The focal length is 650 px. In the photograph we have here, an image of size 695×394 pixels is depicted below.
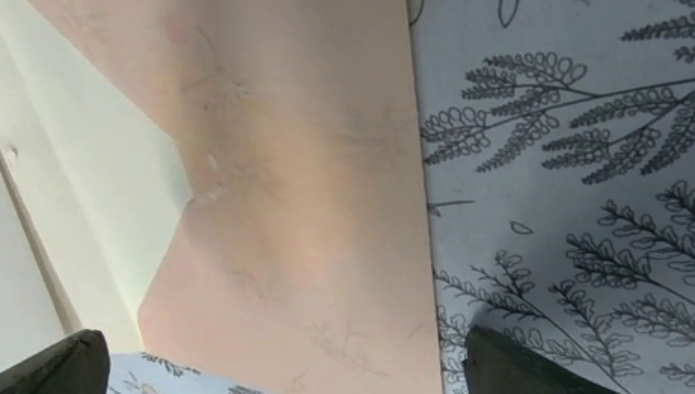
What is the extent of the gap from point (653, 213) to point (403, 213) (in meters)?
0.05

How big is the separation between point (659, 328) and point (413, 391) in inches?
2.57

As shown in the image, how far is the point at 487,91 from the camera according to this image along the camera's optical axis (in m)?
0.12

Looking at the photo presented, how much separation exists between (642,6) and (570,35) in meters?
0.01

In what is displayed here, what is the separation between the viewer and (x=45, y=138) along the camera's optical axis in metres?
0.18

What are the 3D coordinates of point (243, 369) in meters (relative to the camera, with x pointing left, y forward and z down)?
(0.033, 0.202, 0.055)

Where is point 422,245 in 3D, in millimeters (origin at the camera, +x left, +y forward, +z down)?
(-16, 142, 11)

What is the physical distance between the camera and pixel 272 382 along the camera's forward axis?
0.20 metres

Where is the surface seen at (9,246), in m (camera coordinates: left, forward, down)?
(0.107, 0.197, 0.015)

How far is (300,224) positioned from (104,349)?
5.4cm

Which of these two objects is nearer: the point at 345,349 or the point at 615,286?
the point at 615,286

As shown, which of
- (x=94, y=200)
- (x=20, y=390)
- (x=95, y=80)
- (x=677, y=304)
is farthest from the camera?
(x=94, y=200)

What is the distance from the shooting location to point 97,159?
0.577 feet

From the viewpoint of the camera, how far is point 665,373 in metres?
0.13

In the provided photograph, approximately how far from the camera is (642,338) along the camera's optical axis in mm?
131

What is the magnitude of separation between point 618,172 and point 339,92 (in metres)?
0.05

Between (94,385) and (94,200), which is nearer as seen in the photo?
(94,385)

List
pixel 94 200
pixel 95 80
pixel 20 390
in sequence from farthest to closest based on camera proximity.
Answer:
pixel 94 200, pixel 95 80, pixel 20 390

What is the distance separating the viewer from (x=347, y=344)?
0.566ft

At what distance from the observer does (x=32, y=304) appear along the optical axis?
8.12 inches

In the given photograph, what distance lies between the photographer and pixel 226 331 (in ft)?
0.64

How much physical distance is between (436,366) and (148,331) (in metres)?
0.11
